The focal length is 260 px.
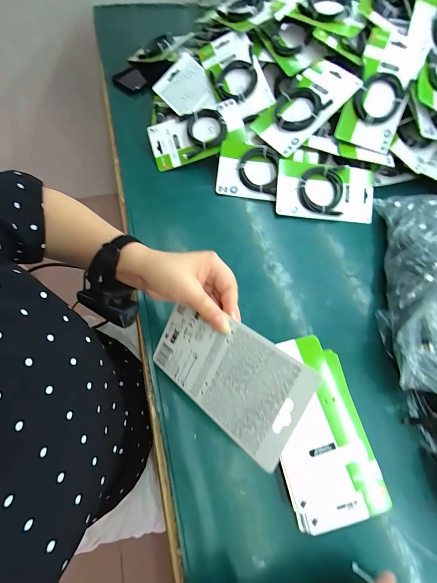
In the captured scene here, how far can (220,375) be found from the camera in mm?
272

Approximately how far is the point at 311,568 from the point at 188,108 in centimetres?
71.6

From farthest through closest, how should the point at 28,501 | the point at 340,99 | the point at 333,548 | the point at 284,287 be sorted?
1. the point at 340,99
2. the point at 284,287
3. the point at 333,548
4. the point at 28,501

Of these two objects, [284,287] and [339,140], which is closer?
[284,287]

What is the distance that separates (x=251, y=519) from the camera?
288mm

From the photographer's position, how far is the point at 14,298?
0.721 feet

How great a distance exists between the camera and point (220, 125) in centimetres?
49.2

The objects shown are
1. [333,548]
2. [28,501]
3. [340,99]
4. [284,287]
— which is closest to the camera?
[28,501]

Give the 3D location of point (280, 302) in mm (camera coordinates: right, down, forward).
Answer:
(97, 17, 411)

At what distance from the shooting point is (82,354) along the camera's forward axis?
10.02 inches

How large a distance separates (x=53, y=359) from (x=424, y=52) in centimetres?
74.3

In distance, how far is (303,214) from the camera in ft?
1.580

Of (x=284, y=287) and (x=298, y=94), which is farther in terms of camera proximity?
(x=298, y=94)

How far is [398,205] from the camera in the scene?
0.463 meters

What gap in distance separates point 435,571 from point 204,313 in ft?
1.192

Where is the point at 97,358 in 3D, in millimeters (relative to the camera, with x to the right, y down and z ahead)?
(-126, 69, 274)

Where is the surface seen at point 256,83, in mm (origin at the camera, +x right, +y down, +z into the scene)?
(74, -400, 509)

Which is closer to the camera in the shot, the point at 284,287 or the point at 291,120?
the point at 284,287

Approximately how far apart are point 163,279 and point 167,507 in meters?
0.250

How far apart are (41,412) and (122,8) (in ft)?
4.161

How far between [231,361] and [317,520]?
19.8 centimetres

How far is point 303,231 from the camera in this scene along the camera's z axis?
18.37 inches

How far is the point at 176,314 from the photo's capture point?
0.315 m
